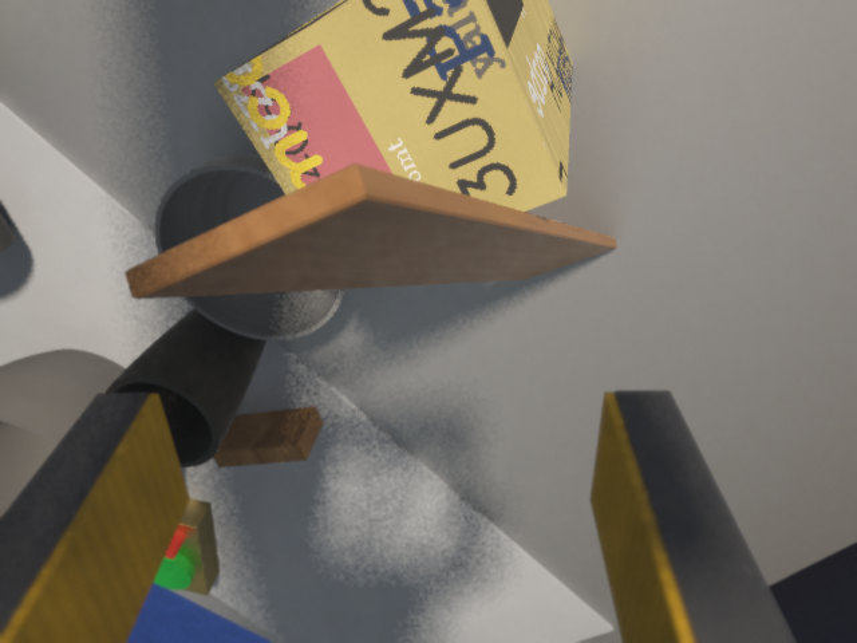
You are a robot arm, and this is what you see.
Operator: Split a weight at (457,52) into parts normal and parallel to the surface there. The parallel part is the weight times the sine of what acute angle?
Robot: About 0 deg
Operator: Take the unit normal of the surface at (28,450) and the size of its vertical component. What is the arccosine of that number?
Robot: About 69 deg
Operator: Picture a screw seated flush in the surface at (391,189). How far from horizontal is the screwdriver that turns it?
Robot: About 0 deg
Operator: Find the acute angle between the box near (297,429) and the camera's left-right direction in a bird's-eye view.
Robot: About 17 deg
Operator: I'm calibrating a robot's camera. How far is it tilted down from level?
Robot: About 53 deg
